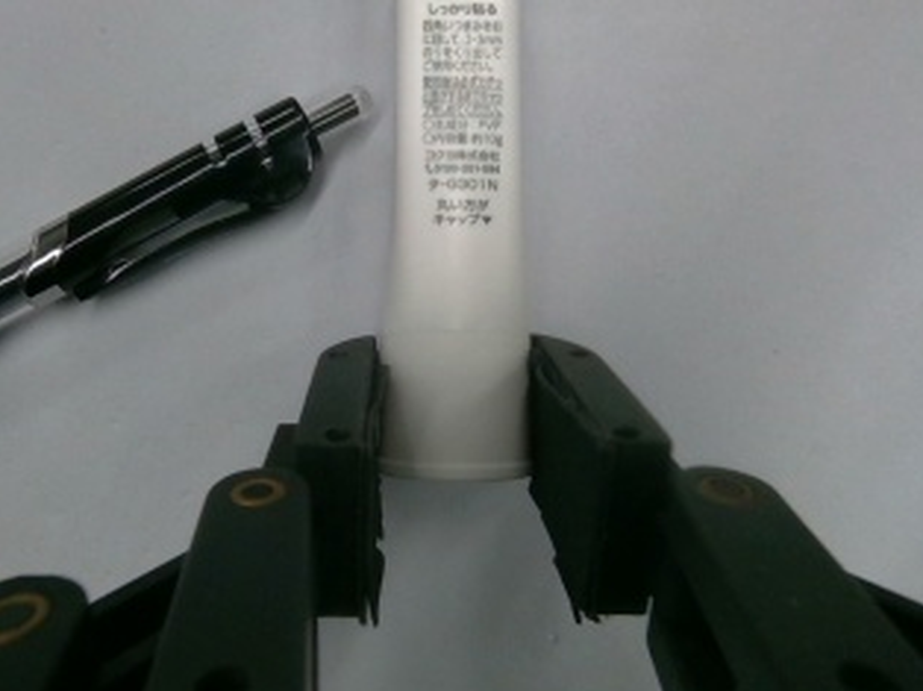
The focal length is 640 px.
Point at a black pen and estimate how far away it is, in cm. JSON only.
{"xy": [239, 174], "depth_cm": 10.7}
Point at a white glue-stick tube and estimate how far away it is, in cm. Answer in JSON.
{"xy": [457, 330], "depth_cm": 8.0}
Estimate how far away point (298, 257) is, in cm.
11.7
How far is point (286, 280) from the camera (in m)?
0.12
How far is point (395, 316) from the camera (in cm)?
8.4
